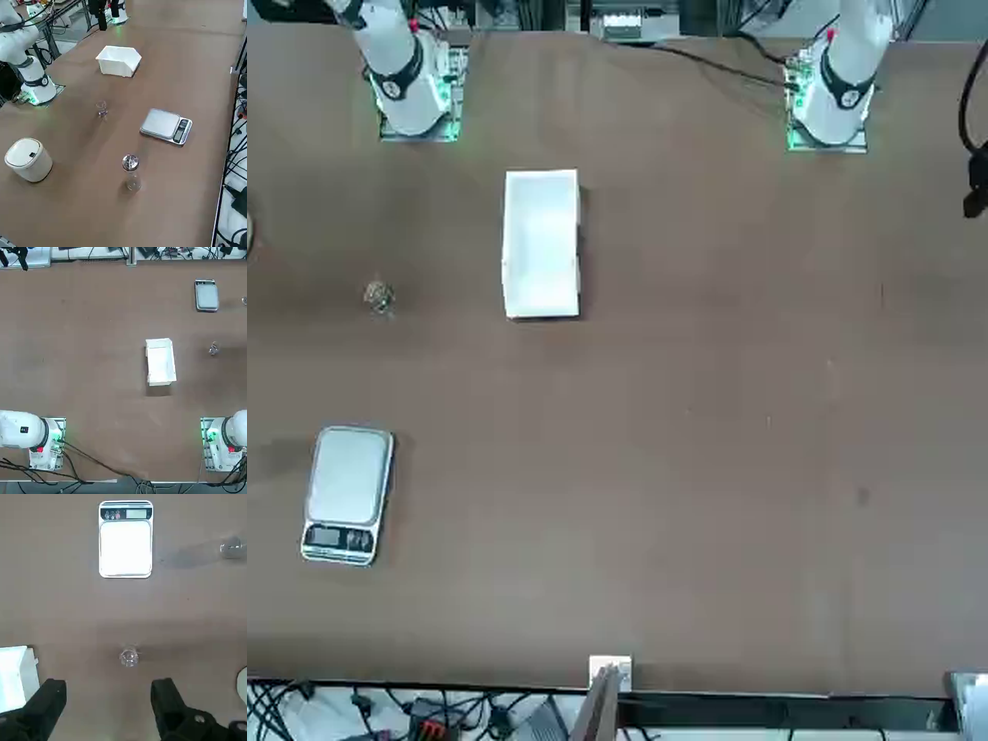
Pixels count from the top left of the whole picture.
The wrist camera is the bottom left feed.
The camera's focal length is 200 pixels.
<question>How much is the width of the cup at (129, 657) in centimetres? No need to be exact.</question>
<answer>Around 6 centimeters, I'd say.</answer>
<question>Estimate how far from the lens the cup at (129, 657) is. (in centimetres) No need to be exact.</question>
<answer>About 63 centimeters from the camera.</answer>
